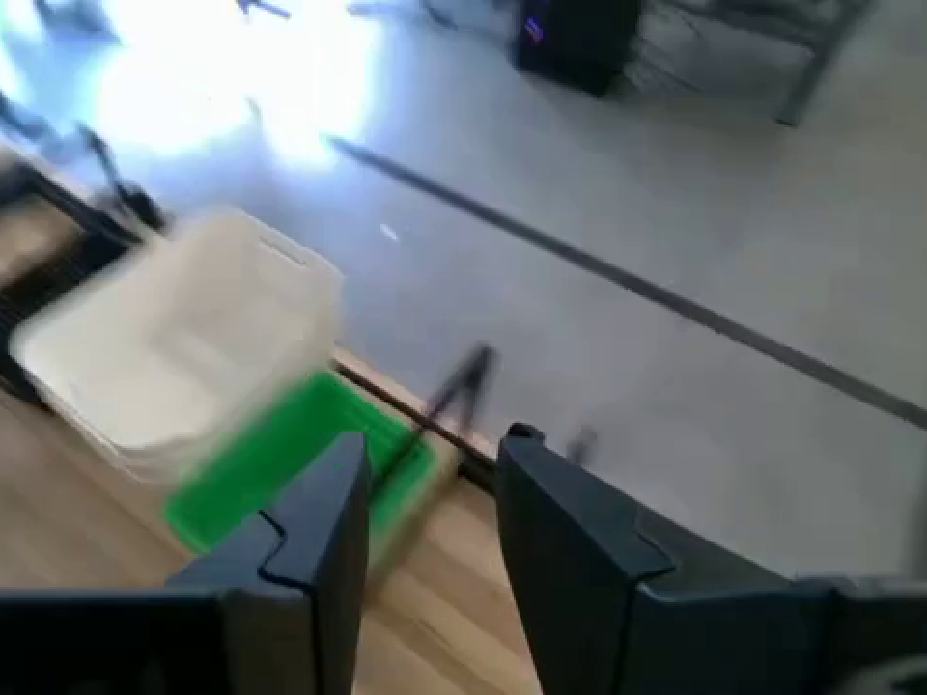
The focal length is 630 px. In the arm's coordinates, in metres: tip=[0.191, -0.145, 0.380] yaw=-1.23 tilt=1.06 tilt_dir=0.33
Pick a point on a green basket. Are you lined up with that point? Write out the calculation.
Green basket: pixel (323, 408)
Where the gripper would land if lowered straight down: below the picture
Offset right in the picture ≈ -0.046 m
Offset up in the picture ≈ 0.220 m
Picture right, in the arm's axes = (cos(yaw), sin(yaw)) = (cos(-1.23), sin(-1.23)) = (0.334, -0.942)
Picture up, in the arm's axes = (-sin(yaw), cos(yaw)) = (0.942, 0.334)
Move = offset right × picture right + offset up × picture up = -0.046 × (0.334, -0.942) + 0.220 × (0.942, 0.334) = (0.192, 0.117) m
Goal = tip + move = (0.191, -0.145) + (0.192, 0.117) = (0.383, -0.028) m
Length of the move = √(0.192² + 0.117²) = 0.225 m
Lined up (within 0.02 m)? 0.225 ≥ 0.02, so no
